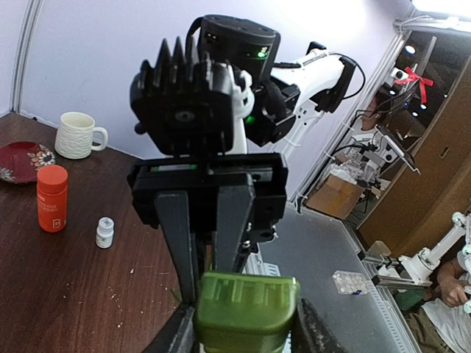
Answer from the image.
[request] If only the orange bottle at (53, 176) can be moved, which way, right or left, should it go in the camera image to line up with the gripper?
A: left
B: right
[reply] B: right
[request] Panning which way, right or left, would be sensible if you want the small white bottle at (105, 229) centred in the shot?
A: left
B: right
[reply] A: left
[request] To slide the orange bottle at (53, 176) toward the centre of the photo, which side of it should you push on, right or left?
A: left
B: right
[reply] A: left
